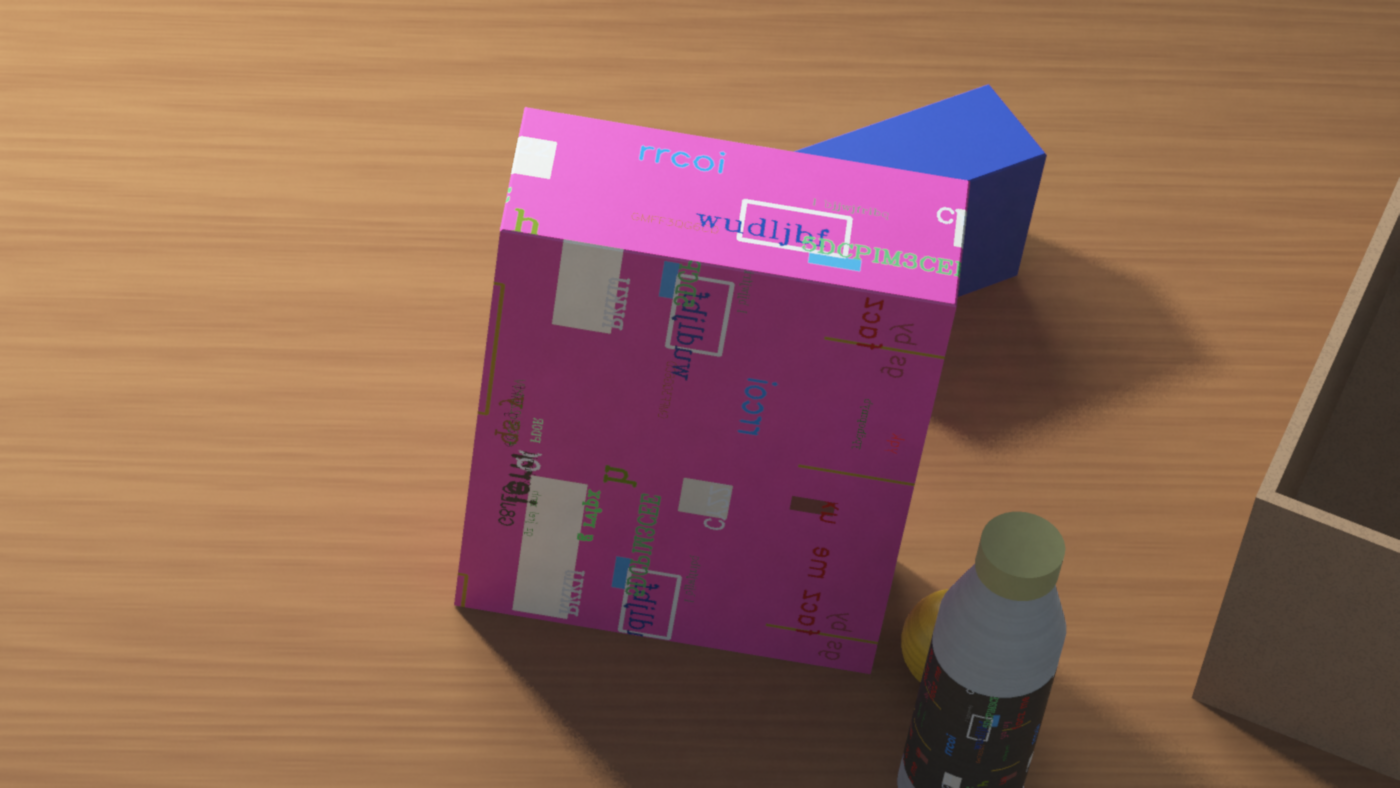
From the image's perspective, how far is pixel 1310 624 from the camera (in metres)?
1.731

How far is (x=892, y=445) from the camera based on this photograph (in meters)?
1.676

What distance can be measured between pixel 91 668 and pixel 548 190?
265mm

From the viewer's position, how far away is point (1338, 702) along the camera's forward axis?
5.756ft

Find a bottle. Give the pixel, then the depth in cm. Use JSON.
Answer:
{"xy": [990, 662], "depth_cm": 165.4}

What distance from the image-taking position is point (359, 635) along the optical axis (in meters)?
1.759

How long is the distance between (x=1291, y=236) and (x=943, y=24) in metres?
0.180

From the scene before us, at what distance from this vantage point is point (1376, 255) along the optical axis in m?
1.784

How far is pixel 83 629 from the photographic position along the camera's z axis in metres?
1.746

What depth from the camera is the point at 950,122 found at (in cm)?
187.2

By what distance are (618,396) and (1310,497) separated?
0.329 metres

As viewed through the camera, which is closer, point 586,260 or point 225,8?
point 586,260

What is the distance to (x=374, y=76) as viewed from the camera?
1954mm

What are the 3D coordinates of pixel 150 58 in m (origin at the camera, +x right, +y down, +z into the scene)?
(-0.228, -0.139, 1.945)

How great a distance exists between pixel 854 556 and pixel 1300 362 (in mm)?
272

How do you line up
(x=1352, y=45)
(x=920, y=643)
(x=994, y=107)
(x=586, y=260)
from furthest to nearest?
(x=1352, y=45), (x=994, y=107), (x=920, y=643), (x=586, y=260)

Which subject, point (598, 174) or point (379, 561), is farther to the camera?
point (379, 561)

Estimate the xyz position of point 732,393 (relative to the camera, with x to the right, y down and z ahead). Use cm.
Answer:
(1.2, 0.0, 166.6)
